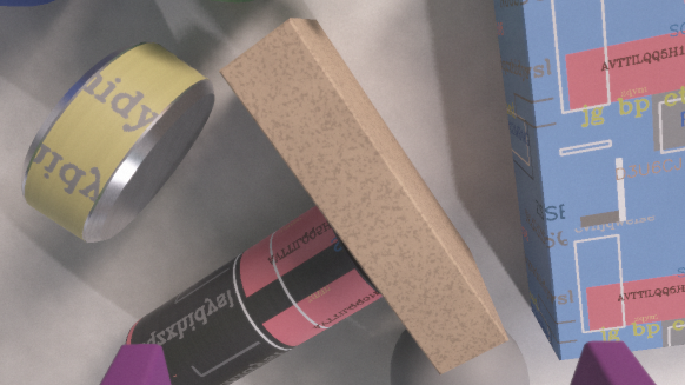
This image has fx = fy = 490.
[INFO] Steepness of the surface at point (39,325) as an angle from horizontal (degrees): 0
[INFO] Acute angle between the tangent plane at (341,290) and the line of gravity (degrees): 80
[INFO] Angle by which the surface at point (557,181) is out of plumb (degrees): 90
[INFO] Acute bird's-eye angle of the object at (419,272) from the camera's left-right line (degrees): 56
